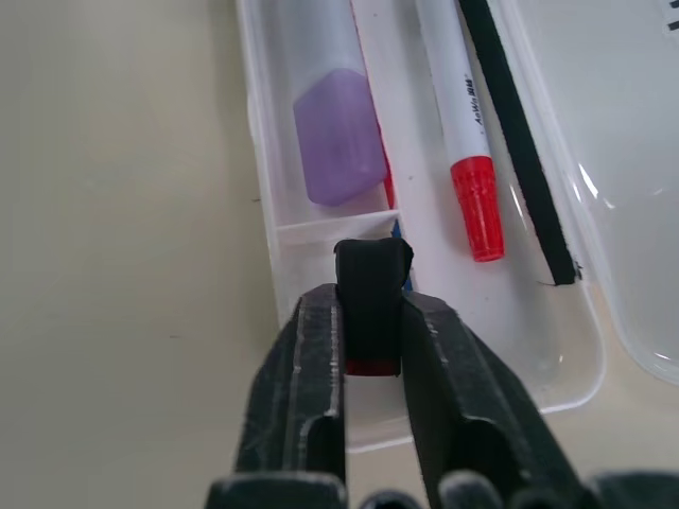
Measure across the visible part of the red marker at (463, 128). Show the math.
Real size ≈ 1.2 cm
Endpoints: (443, 133), (483, 125)
Apparent size = √((483 − 443)² + (133 − 125)²) = 41 px
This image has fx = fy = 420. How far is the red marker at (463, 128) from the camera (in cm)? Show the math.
Distance from the camera = focal length × real size / apparent size = 420 × 1.2 / 41 = 12.3 cm
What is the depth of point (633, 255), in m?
0.120
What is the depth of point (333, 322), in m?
0.077
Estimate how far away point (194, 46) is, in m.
0.150
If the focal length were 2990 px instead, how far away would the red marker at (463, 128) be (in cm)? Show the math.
Distance from the camera = focal length × real size / apparent size = 2990 × 1.2 / 41 = 87.5 cm
